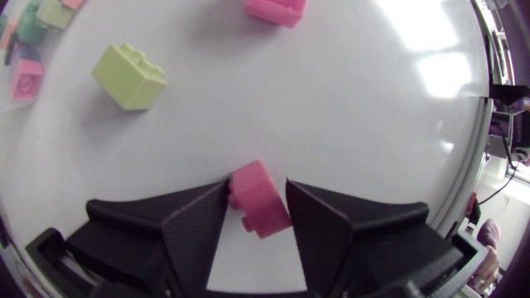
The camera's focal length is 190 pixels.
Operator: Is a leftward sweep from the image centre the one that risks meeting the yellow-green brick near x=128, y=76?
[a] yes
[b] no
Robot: [a] yes
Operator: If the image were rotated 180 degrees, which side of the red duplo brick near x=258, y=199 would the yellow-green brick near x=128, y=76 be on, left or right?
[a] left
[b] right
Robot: [b] right
